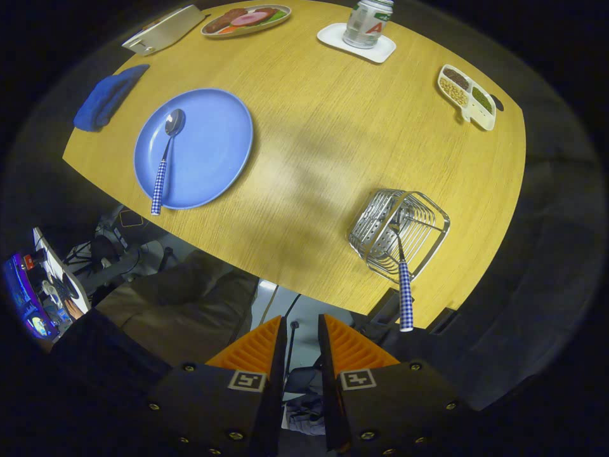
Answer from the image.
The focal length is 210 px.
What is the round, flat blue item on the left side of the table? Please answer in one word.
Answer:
Plate
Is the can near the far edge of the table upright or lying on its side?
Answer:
The can is standing upright.
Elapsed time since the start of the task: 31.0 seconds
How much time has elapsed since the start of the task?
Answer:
The elapsed time since the start of the task is 31.0 seconds.
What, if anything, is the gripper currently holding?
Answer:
Nothing.
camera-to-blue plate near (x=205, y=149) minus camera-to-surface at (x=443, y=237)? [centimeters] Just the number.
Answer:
6.6
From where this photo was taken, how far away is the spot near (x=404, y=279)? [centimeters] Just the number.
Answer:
19.3
